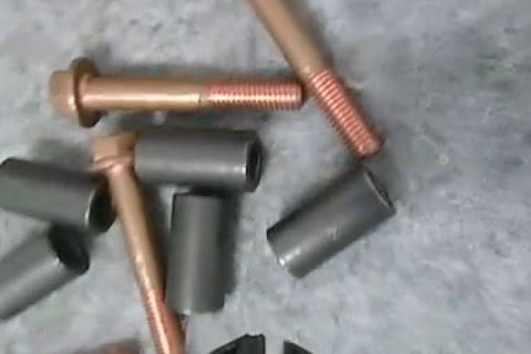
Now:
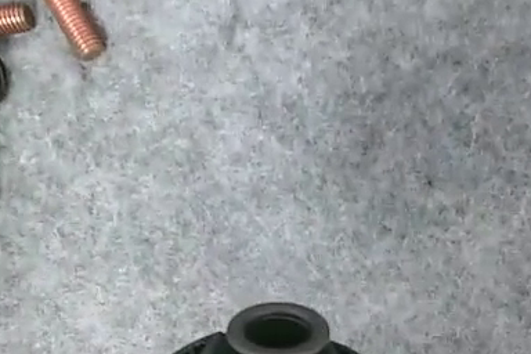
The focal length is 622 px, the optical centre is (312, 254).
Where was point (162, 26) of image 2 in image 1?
[453, 128]
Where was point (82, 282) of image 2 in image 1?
out of view
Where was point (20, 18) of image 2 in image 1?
[295, 97]
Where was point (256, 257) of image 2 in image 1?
out of view
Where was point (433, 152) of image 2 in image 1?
out of view
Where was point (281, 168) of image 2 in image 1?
out of view
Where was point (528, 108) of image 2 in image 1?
out of view
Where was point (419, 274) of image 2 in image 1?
out of view
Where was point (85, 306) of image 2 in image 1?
out of view
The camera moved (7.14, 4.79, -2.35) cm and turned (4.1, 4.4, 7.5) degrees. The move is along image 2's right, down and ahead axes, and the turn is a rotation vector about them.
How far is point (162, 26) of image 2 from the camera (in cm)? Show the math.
Same point in image 1: (453, 128)
Lens distortion: small
With the camera's turn undone = (453, 128) rotated by (-4.1, -4.4, -7.5) degrees = (388, 161)
Disparity in x = 388 - 162 = 226 px
Pixels from centre = 388 - 312 = 76 px
Depth = (focal length * move right - pixels from centre * move ahead) / disparity = (622 * 7.14 - 76 * (-2.35)) / 226 = (4441.08 - (-178.6)) / 226 = 4619.68 / 226 = 20.4 cm
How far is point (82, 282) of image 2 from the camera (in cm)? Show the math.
Same point in image 1: out of view, so can't triangulate
Depth ≈ 21.3 cm
